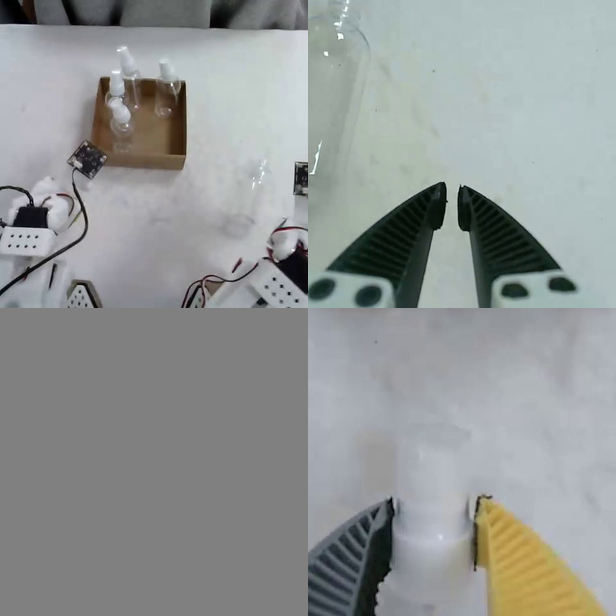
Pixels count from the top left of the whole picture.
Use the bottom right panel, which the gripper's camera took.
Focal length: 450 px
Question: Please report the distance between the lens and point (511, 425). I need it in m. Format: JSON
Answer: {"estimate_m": 0.153}

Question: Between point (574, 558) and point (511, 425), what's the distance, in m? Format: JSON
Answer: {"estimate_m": 0.048}

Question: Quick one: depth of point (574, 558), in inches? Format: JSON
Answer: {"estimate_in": 5.9}

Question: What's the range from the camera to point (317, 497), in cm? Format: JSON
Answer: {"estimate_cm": 17.1}

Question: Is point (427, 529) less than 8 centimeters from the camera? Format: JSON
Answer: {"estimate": false}

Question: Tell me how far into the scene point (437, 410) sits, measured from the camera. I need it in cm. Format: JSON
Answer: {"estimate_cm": 15.9}

